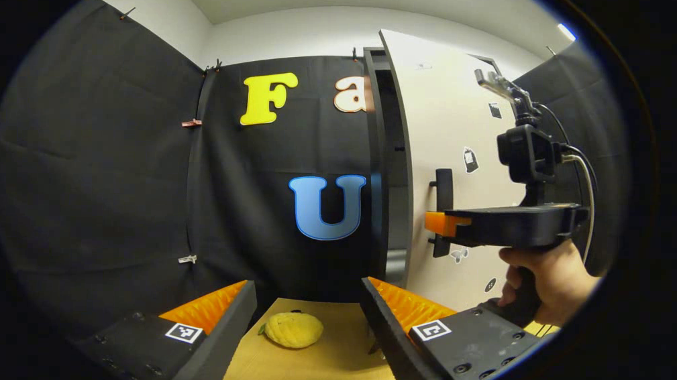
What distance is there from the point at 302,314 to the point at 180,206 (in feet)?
2.186

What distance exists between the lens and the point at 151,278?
48.0 centimetres

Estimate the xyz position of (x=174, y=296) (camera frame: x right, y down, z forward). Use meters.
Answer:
(-0.621, 0.502, 0.562)

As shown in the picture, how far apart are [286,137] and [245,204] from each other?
0.363m

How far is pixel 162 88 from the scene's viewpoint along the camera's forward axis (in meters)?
0.549

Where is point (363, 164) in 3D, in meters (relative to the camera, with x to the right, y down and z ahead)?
(0.101, -0.114, 0.846)

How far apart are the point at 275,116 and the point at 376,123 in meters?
0.586

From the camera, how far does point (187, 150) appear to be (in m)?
0.754

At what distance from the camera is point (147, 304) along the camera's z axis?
1.354ft

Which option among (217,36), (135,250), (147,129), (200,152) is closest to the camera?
(135,250)

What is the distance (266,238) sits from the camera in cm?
81.8

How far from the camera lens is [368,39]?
937mm

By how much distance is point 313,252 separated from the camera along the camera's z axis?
32.26 inches

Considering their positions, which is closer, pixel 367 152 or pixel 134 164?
pixel 134 164

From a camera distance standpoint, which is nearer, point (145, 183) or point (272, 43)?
point (145, 183)

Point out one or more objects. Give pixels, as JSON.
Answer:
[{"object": "wooden table", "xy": [313, 372]}]

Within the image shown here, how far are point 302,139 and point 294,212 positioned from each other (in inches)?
13.27

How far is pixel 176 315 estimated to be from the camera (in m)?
0.070
